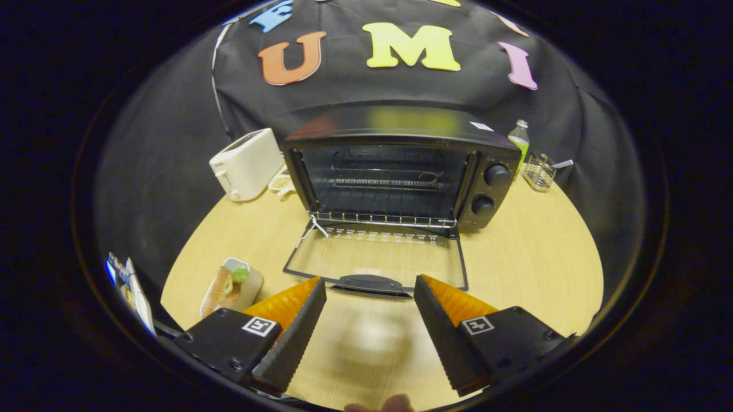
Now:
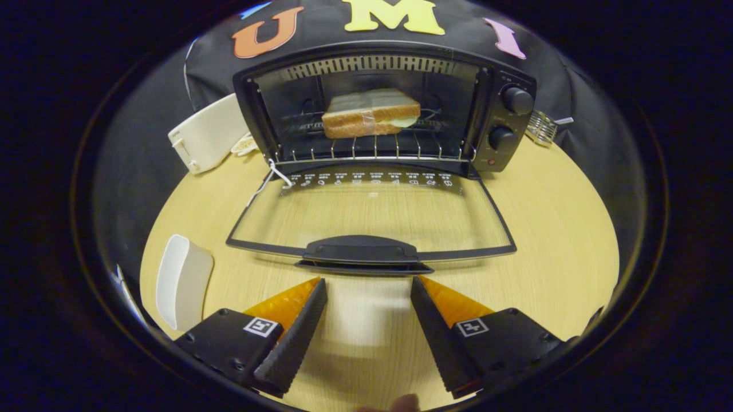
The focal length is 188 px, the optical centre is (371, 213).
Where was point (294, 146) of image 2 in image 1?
[327, 201]
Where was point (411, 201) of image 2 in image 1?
[409, 252]
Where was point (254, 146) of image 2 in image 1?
[291, 190]
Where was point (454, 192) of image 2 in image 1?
[441, 246]
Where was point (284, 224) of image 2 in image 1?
[319, 259]
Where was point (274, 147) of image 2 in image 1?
[314, 205]
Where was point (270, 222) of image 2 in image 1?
[309, 257]
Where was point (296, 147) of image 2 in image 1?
[329, 204]
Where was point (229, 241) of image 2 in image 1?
[281, 270]
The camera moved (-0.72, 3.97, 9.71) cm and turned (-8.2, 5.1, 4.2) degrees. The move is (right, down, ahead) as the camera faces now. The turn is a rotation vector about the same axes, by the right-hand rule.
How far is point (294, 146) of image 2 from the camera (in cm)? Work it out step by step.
In image 1: (327, 201)
Lens distortion: too large to triangulate
Estimated depth: about 22.9 cm
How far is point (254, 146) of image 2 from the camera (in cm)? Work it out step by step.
In image 1: (291, 190)
Lens distortion: too large to triangulate
Estimated depth: about 29.5 cm
